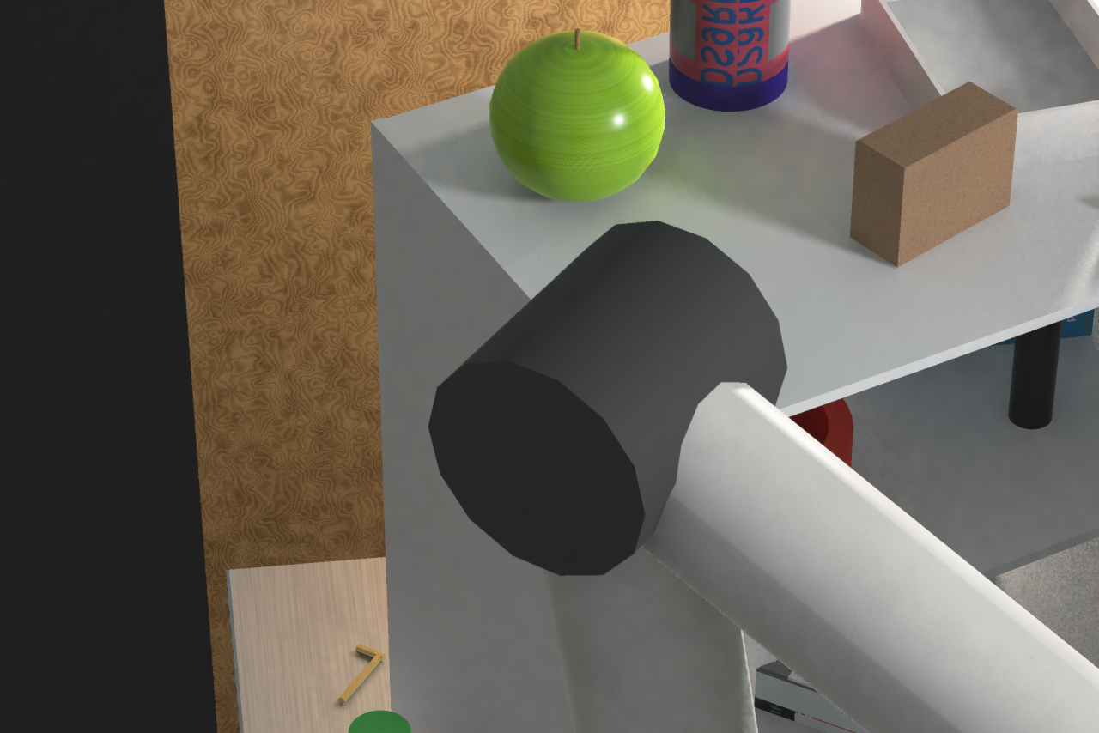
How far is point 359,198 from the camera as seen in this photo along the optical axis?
8.152 feet

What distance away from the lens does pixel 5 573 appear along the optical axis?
129.99 inches

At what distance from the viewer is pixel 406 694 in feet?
6.783

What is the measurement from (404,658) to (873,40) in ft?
1.393

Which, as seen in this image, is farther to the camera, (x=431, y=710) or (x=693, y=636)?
(x=431, y=710)

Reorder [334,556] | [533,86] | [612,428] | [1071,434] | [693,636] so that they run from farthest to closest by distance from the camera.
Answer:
1. [334,556]
2. [1071,434]
3. [533,86]
4. [693,636]
5. [612,428]

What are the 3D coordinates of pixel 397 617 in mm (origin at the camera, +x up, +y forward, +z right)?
(-134, 2042, -81)

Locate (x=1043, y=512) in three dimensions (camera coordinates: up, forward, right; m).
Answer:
(-0.071, 1.852, 0.239)

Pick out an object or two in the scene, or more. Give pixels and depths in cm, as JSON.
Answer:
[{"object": "hex key", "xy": [365, 672], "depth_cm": 219.2}, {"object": "box", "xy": [932, 173], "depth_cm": 174.6}]

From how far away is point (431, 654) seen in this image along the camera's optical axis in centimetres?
201.2

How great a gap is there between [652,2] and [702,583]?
936mm

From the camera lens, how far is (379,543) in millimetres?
2669

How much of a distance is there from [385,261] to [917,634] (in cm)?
47.7

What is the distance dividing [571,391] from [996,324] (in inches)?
12.12

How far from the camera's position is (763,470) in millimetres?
1522

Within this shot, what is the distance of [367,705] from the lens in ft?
7.141

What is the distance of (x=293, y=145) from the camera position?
2.453 meters

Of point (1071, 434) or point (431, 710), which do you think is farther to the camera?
point (431, 710)
